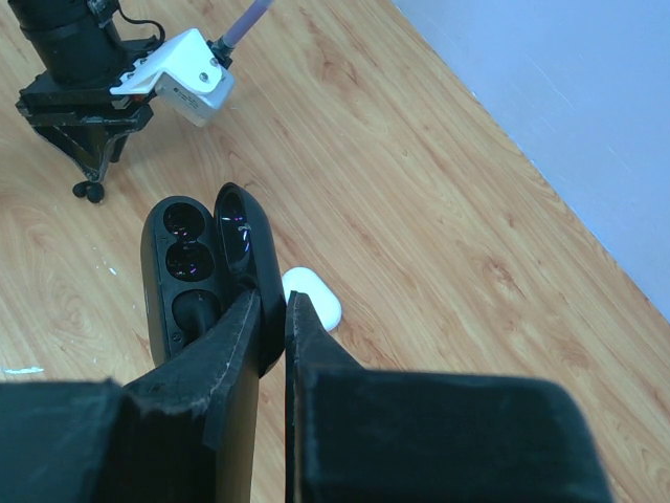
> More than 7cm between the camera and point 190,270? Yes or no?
yes
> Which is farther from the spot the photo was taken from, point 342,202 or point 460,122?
point 460,122
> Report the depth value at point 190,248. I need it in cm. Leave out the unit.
14.4
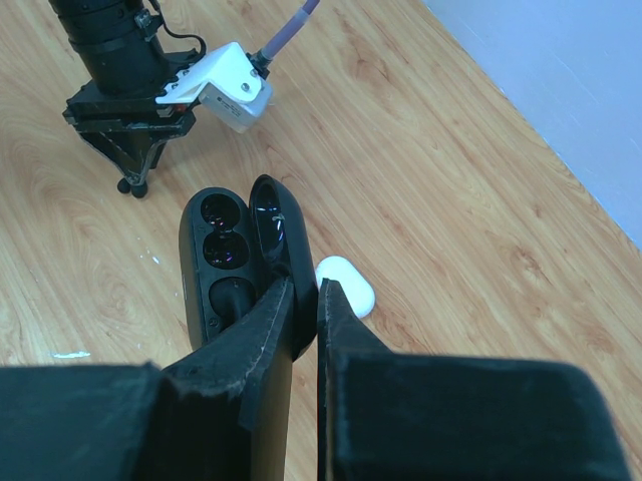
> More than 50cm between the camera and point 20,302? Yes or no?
no
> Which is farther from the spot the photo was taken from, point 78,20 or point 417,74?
point 417,74
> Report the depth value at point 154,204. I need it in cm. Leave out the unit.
42.3
